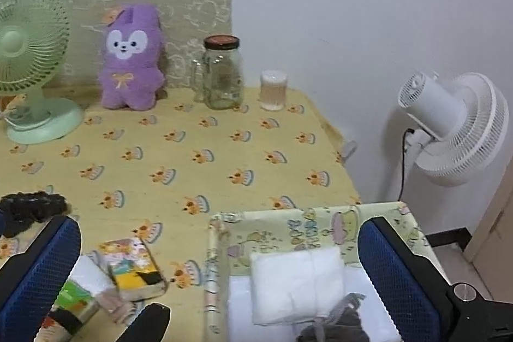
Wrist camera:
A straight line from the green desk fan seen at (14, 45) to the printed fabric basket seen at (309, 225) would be 0.487 metres long.
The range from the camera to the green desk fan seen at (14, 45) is 0.451 metres.
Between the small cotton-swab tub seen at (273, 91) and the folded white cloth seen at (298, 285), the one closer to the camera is the folded white cloth.
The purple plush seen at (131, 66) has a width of 0.123 metres.
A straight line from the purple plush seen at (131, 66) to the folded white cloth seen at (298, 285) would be 0.529 metres long.
